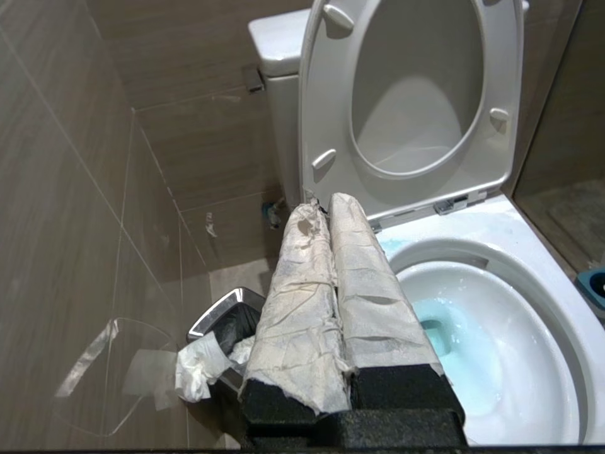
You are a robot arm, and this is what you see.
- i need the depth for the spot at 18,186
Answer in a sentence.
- Seen from the camera, the spot at 18,186 lies at a depth of 359 mm.
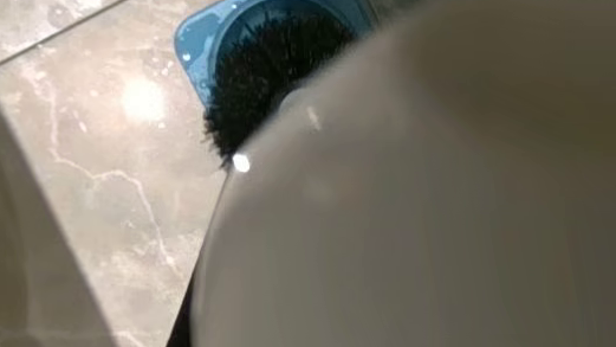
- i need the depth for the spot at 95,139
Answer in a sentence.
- Seen from the camera, the spot at 95,139 lies at a depth of 586 mm.
